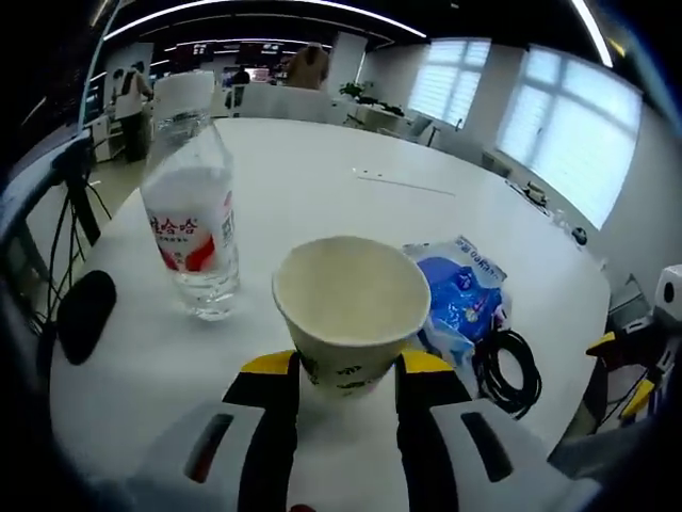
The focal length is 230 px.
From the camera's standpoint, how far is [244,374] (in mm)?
78

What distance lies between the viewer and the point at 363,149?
2.118 ft

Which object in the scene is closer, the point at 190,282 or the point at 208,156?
the point at 208,156

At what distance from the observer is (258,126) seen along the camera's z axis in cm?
64.8

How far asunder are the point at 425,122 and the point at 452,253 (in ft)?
8.51

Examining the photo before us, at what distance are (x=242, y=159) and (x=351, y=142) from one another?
401 mm

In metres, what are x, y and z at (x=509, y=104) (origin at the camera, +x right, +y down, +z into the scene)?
(2.090, -1.938, 1.830)

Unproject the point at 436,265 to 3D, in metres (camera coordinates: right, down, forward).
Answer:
(0.109, 0.013, 0.262)

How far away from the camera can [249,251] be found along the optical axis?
0.22 metres

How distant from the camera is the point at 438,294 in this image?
0.697 feet

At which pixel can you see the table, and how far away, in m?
[319,181], 0.385 m

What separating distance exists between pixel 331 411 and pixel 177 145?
7.24 inches

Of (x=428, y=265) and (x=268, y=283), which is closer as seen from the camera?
(x=268, y=283)

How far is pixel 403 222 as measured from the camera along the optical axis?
34.8 centimetres

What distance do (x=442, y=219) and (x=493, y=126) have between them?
2.98m

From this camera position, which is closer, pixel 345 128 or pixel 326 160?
pixel 326 160

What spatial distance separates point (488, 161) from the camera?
6.394 feet

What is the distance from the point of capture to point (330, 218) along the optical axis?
307mm
